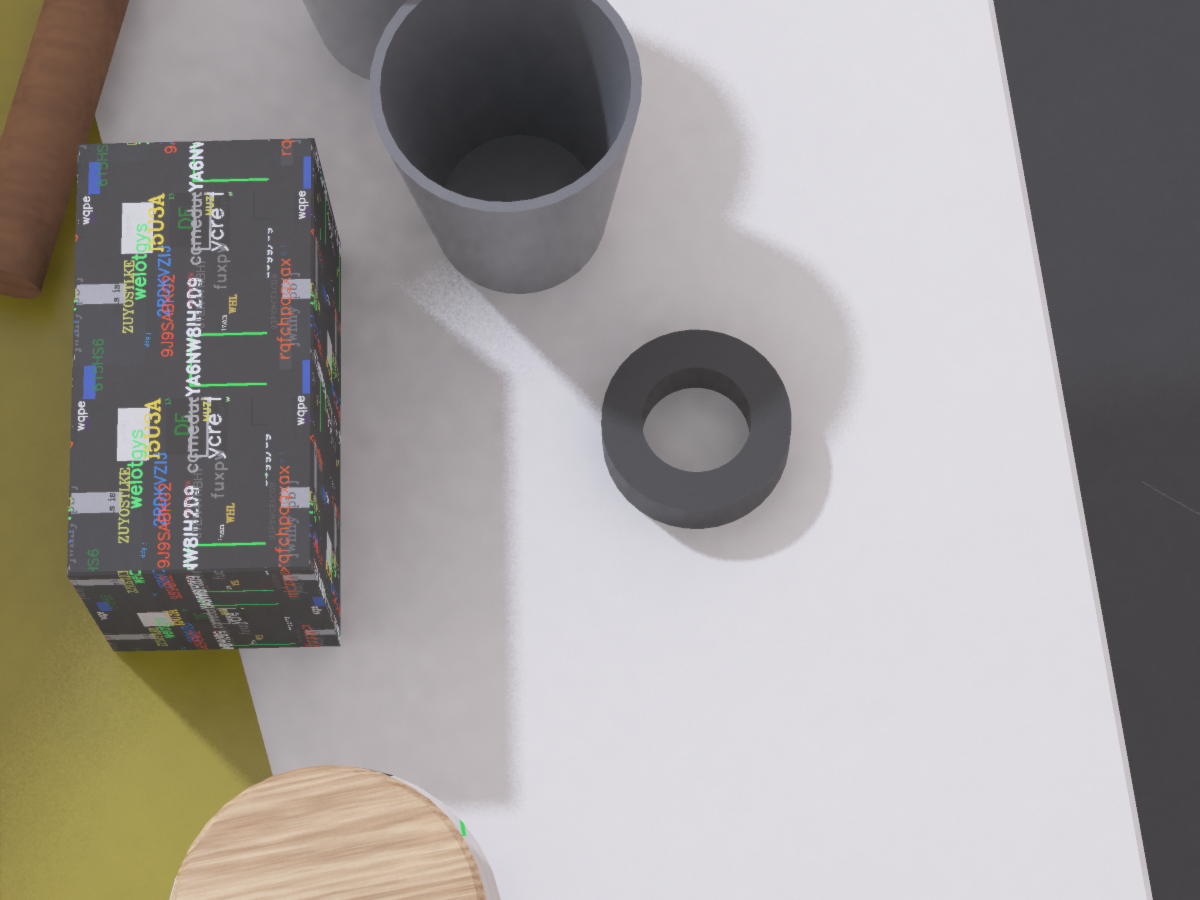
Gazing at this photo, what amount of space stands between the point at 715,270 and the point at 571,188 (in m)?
0.106

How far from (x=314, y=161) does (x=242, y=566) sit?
118 mm

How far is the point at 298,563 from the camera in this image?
94.5 cm

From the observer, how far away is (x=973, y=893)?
3.285 feet

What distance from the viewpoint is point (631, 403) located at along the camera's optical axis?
3.369ft

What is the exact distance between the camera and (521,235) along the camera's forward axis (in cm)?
98.8

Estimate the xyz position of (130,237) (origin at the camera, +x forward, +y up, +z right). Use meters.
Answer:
(0.973, 0.059, -0.130)

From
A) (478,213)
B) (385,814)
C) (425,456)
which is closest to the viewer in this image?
(385,814)

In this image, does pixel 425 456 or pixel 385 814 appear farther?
pixel 425 456

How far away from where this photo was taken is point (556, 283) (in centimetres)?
105.5

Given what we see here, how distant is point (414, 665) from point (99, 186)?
6.57 inches

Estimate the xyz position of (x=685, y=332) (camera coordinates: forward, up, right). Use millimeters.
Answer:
(1033, 34, 25)

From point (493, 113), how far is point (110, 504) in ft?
0.607

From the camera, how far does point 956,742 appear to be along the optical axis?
39.94 inches

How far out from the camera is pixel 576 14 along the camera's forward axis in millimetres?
993

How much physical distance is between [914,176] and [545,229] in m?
0.138

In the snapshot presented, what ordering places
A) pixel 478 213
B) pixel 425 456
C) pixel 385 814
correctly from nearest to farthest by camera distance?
pixel 385 814 → pixel 478 213 → pixel 425 456

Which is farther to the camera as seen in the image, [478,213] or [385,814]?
[478,213]

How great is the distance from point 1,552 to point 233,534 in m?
0.118

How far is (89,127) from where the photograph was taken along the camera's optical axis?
106.1 centimetres

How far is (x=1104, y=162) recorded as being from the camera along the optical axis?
1.831 meters

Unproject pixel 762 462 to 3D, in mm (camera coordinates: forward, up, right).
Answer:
(1021, -4, 47)

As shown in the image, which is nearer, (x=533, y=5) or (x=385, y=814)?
(x=385, y=814)
